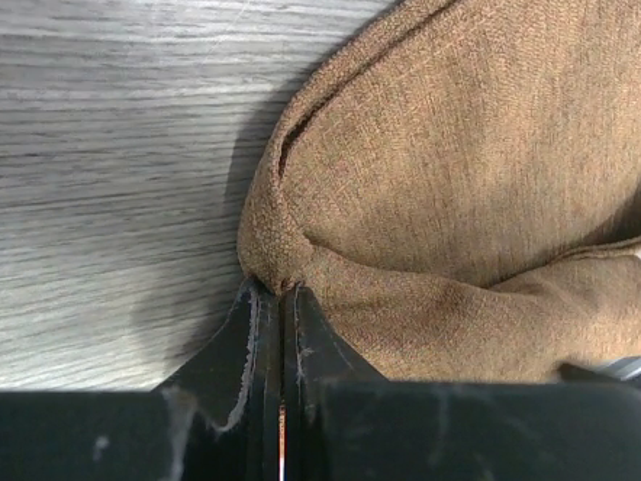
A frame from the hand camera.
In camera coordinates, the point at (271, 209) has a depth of thirteen centimetres.
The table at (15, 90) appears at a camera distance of nine centimetres.
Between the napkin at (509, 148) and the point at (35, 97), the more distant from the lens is the napkin at (509, 148).
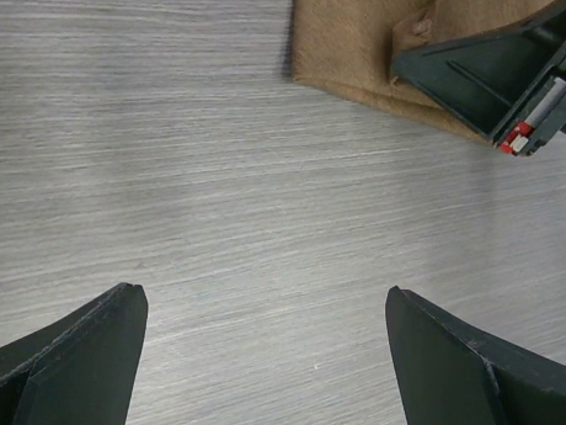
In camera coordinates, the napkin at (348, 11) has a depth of thirty-four centimetres.
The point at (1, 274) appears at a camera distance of twenty-seven centimetres.
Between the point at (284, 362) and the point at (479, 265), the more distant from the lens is the point at (479, 265).
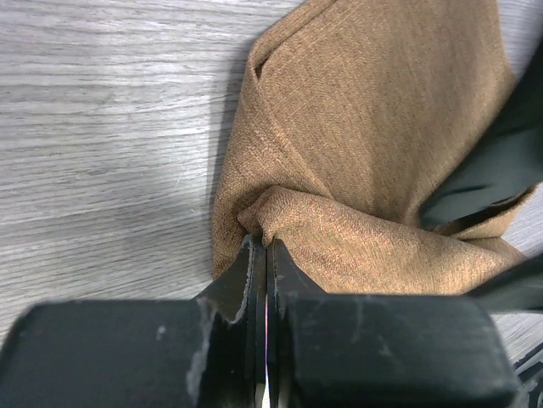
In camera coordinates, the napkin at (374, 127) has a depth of nineteen centimetres.
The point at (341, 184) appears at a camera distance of eighteen centimetres.
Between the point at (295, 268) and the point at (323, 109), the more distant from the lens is the point at (323, 109).
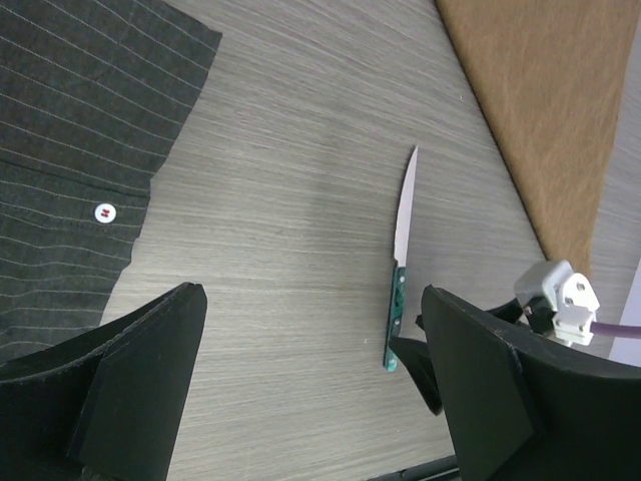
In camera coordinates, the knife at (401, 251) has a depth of forty centimetres.
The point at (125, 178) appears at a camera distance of twenty-three centimetres.
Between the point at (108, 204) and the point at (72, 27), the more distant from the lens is the point at (108, 204).
